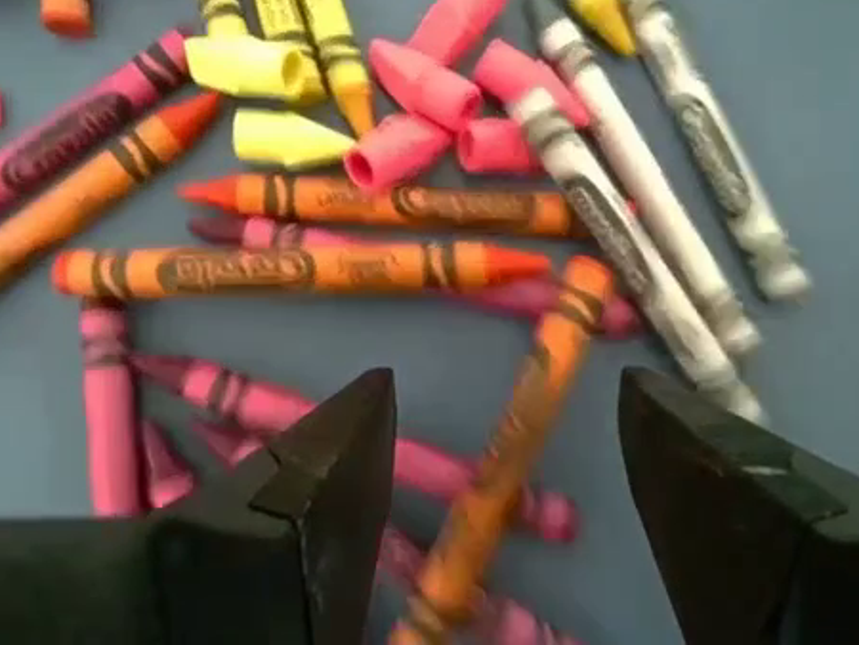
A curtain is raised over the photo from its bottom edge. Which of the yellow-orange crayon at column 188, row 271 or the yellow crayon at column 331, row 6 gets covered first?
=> the yellow-orange crayon
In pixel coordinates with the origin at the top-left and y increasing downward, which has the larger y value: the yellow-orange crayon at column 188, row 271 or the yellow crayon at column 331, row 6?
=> the yellow-orange crayon
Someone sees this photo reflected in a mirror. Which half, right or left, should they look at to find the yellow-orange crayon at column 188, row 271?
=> right
